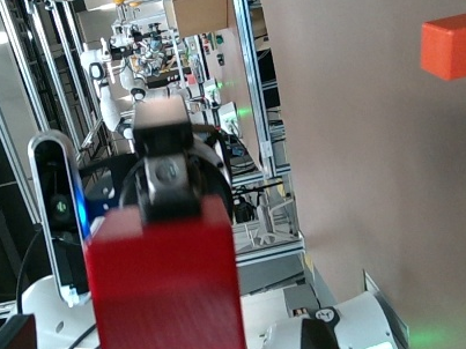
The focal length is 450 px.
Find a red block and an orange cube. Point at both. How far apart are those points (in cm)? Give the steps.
Red block: at (164, 286), depth: about 16.0 cm
Orange cube: at (459, 43), depth: about 41.1 cm
Offset in the image plane: about 29.6 cm
Depth offset = 41.1 - 16.0 = 25.1 cm
Total distance = sqrt(offset in the image plane^2 + depth offset^2) = sqrt(29.6^2 + 25.1^2) = 38.8 cm
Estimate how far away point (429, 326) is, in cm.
71.0
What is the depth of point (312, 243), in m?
1.44
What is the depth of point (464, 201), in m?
0.53
